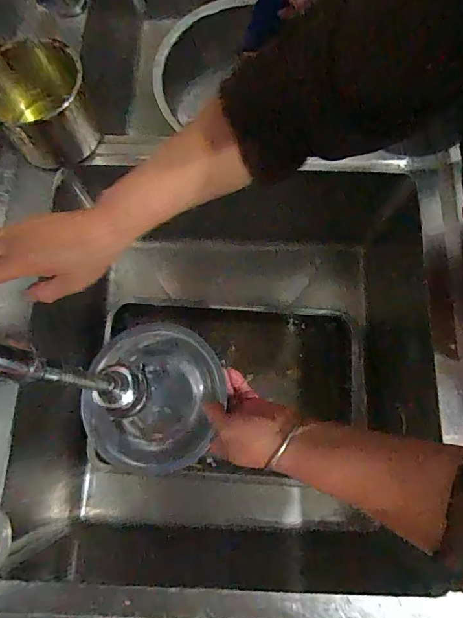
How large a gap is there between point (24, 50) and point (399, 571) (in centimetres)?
77.5

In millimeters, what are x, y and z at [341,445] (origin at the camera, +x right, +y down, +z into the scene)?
(103, 126, 377)

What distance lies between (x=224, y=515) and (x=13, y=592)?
31.8 cm

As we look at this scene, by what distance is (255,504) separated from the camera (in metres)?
0.675

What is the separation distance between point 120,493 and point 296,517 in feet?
0.950

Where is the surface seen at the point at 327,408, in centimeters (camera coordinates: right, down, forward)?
(16.2, 16.6, 68.2)

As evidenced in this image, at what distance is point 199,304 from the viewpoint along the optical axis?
74.3 cm

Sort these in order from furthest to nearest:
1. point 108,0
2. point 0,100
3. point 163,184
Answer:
point 108,0 > point 0,100 > point 163,184

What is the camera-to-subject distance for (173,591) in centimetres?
43.9

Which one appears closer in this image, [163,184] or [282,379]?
[163,184]

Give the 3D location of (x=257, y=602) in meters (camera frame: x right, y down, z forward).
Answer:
(0.029, 0.308, 0.433)

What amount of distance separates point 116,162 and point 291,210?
31.6 centimetres

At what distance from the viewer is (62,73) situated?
0.567 meters

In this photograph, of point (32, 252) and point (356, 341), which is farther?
point (356, 341)

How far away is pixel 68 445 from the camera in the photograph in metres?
0.598

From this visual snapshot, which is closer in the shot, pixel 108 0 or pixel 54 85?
pixel 54 85

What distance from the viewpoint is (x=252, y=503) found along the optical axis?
0.679 meters

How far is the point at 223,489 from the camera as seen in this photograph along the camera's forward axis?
699mm

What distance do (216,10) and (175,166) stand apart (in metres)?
0.645

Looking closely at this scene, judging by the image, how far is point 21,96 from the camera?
56.2 cm

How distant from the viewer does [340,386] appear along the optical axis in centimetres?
69.7

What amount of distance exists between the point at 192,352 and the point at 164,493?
1.056ft

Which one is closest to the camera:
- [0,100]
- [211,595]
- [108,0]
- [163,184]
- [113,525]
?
[163,184]
